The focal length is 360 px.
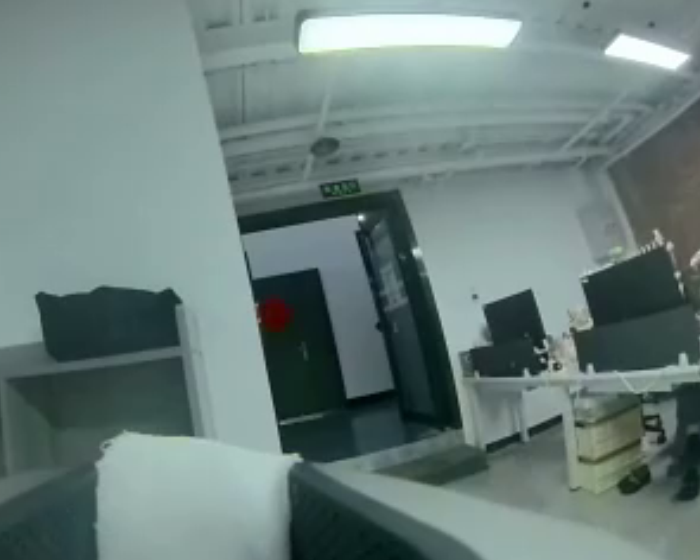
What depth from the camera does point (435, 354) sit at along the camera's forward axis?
11.959ft

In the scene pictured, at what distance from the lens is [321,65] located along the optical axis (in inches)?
78.92

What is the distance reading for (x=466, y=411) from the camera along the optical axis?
3.51 metres

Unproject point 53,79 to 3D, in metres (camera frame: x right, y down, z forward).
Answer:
(-0.596, -0.461, 0.524)

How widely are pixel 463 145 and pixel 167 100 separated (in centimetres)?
345.5

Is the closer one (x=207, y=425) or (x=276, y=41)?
(x=207, y=425)

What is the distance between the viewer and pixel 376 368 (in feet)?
13.49

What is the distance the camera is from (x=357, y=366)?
4.05m

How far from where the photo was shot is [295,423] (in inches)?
147.14

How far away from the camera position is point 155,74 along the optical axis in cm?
59.5

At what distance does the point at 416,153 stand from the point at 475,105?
34.52 inches

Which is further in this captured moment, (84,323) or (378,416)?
(378,416)

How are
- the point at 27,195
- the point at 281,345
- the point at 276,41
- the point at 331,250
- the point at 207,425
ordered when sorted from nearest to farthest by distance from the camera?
1. the point at 207,425
2. the point at 27,195
3. the point at 276,41
4. the point at 281,345
5. the point at 331,250

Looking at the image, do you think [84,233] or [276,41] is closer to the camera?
[84,233]

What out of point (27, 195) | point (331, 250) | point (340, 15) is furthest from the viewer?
point (331, 250)

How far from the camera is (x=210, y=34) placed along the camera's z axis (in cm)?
150.9

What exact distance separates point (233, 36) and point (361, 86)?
3.459 feet

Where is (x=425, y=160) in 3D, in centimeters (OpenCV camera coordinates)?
(78.4, -115.4, 364.5)

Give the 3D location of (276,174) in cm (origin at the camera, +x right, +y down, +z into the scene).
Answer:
(-61.6, -95.3, 312.4)

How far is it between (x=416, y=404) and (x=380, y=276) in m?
1.40

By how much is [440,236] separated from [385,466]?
2.24 m

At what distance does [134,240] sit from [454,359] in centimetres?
344.7

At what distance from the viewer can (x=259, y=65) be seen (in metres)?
1.83
